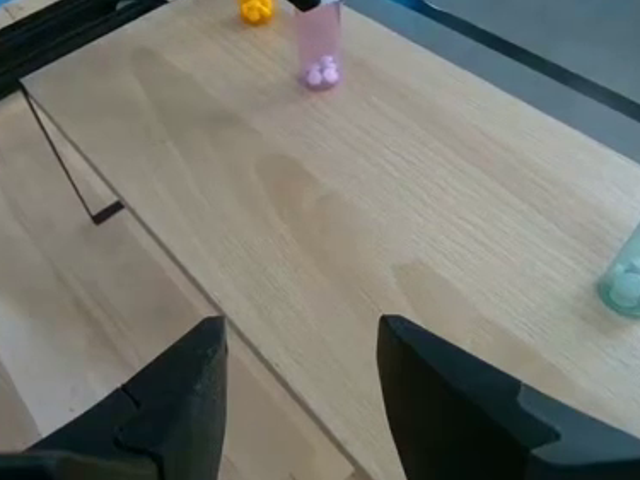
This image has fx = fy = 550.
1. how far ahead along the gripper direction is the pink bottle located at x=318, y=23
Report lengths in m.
Roughly 0.224 metres ahead of the tips.
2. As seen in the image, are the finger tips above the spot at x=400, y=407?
Yes.
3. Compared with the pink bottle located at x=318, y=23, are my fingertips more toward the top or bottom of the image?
The fingertips are closer to the bottom edge than the pink bottle located at x=318, y=23.
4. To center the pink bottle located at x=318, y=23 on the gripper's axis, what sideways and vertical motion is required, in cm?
It's 2.1 centimetres right and 6.4 centimetres up in the gripper's frame.
